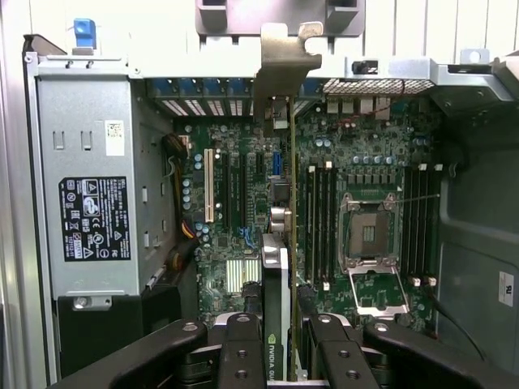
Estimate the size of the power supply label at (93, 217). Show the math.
True size: about 6.3 cm
Opposite edges: (92, 178), (96, 260)
Size in pixels = sqrt((96 - 92)^2 + (260 - 178)^2) = 82 px
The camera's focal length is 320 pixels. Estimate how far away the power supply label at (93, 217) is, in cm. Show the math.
Depth = focal length * true size / size in pixels = 320 * 6.3 / 82 = 24.6 cm
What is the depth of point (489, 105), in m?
0.28
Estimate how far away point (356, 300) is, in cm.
38.0
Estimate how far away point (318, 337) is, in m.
0.10
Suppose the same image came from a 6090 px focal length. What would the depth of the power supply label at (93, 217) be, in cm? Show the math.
Depth = focal length * true size / size in pixels = 6090 * 6.3 / 82 = 467.9 cm
